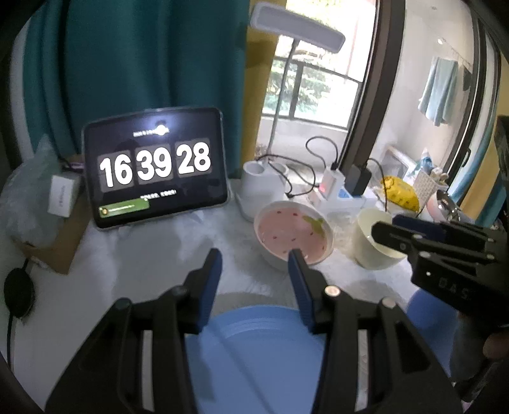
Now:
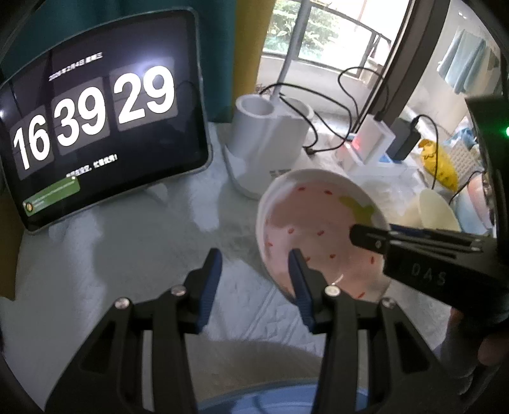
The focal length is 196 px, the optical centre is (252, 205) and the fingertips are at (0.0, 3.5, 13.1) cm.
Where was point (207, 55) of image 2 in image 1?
[226, 137]
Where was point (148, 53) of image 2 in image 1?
[195, 134]
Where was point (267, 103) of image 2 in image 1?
[260, 166]
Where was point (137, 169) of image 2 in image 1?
[187, 200]
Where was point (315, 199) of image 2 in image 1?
[288, 218]
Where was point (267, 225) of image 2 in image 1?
[260, 232]
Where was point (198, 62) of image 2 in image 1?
[222, 143]
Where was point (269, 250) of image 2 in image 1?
[263, 245]
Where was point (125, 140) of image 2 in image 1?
[181, 183]
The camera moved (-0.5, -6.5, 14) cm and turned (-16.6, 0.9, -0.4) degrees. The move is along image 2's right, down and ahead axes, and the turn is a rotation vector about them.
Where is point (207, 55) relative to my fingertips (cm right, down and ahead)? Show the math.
In image 1: (226, 137)
Lens distortion: too large to triangulate
Depth by eye: about 15.3 cm
Right of the camera: about -4.7 cm
Down from the camera: about -15.5 cm
Offset = (right, down, depth) - fingertips = (-4.7, -15.5, 15.3) - (0.0, 3.5, 13.1) = (-4.7, -19.0, 2.2) cm
Between the fingers? no
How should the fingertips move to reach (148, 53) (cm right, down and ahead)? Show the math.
In image 1: (195, 134)
Lens distortion: too large to triangulate
Depth by eye: about 11.7 cm
Right of the camera: about -9.4 cm
Down from the camera: about -13.8 cm
Offset = (right, down, depth) - fingertips = (-9.4, -13.8, 11.7) - (0.0, 3.5, 13.1) = (-9.4, -17.3, -1.4) cm
Between the fingers? no
